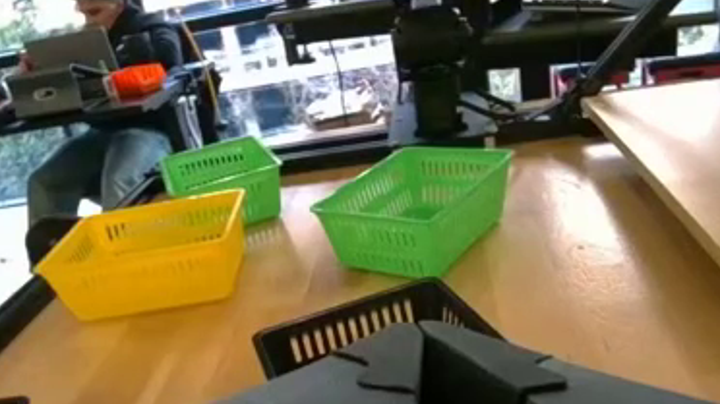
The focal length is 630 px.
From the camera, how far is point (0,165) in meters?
The camera depth at point (0,165) is 4.04 metres.
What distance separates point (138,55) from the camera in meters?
The camera depth at point (138,55) is 2.48 metres.
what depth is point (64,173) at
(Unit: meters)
The estimated depth of point (64,173) from the camera is 2.88 metres.
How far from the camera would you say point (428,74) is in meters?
The z-distance from the camera to point (428,74) is 0.74 metres.
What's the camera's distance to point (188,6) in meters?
Along the camera's viewing axis, point (188,6) is 3.32 metres out.
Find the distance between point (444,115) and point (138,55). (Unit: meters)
A string stretched from point (444,115) to point (138,55) would measure 2.03 metres.
